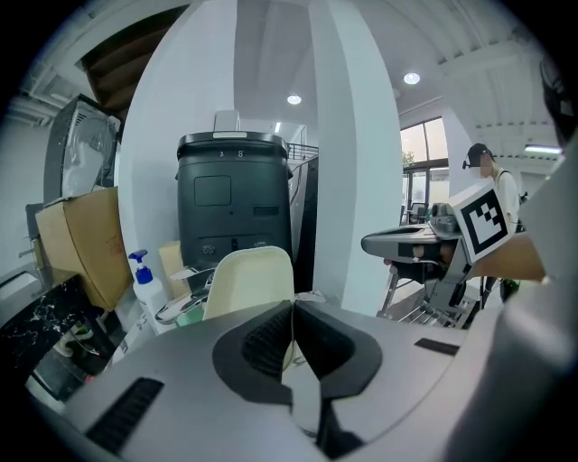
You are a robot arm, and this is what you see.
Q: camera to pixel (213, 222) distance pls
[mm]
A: 535 mm
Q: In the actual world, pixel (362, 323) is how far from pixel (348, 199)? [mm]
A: 350 mm
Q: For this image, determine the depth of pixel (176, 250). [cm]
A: 23.2 cm
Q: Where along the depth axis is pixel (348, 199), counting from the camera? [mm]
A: 360 mm
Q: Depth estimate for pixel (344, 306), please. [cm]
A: 39.8 cm
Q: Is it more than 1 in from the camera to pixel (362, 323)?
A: yes
